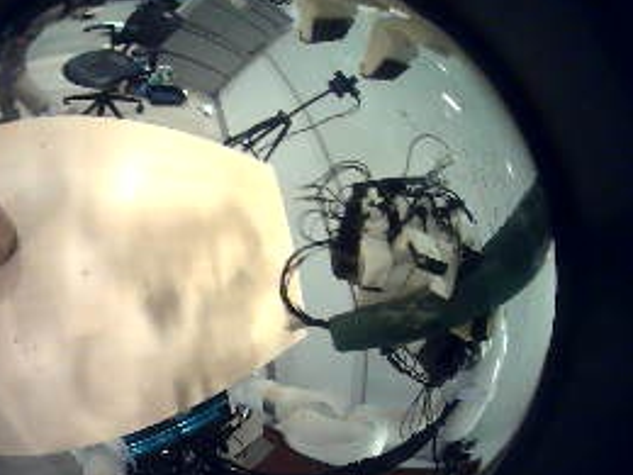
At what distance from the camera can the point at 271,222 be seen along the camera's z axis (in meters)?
0.715

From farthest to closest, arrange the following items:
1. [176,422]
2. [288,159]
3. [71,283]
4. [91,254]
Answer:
[288,159] → [176,422] → [91,254] → [71,283]

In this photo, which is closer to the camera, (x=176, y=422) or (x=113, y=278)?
(x=113, y=278)

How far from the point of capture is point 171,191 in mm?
347

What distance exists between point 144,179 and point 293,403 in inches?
25.10

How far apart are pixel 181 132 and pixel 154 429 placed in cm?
85.4

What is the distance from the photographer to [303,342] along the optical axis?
1.238 meters

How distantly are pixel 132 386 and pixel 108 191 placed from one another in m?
0.414

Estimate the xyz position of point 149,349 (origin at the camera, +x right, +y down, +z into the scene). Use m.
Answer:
(-0.293, 0.211, 0.195)

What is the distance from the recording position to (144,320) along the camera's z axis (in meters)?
0.207

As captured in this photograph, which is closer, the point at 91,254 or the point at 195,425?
the point at 91,254

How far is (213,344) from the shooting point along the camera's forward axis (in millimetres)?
332

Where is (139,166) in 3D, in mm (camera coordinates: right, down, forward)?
(-370, -198, 281)

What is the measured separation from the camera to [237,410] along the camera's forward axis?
1.197 ft

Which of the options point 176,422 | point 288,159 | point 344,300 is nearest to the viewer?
point 176,422

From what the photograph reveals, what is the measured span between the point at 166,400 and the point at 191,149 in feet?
2.223

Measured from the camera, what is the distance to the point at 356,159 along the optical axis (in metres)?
1.204

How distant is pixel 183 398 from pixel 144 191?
495 millimetres

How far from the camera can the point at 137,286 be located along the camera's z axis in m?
0.215

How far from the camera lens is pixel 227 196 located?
528 mm

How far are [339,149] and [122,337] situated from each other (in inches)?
55.34

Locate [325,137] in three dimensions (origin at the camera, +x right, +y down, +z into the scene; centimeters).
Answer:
(11.0, -67.8, 127.7)

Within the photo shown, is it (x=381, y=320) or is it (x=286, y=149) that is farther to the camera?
(x=286, y=149)
